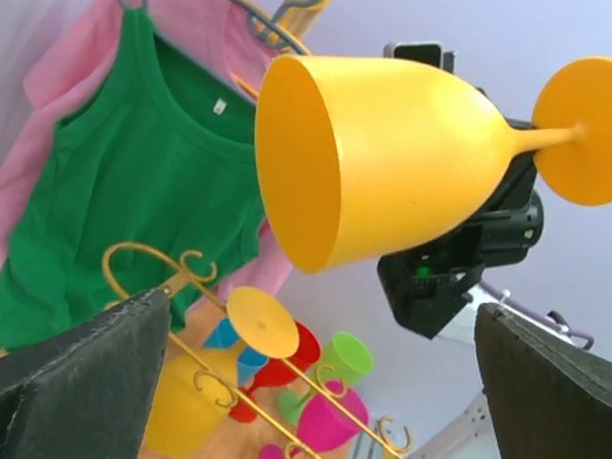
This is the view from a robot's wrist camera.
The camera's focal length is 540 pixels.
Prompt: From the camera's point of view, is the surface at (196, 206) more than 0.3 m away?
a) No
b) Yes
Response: b

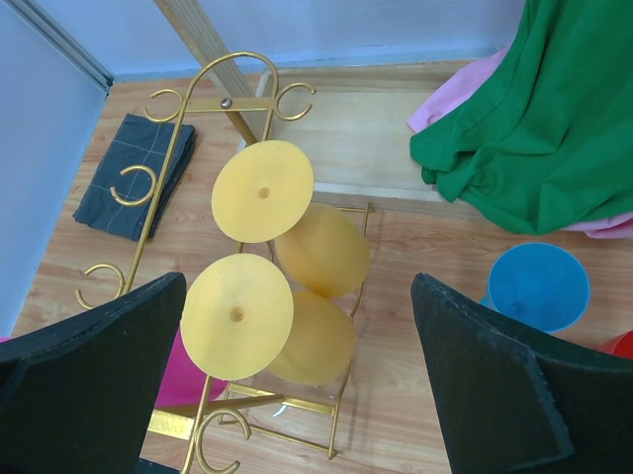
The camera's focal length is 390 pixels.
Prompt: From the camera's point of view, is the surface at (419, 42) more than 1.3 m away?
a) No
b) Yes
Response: a

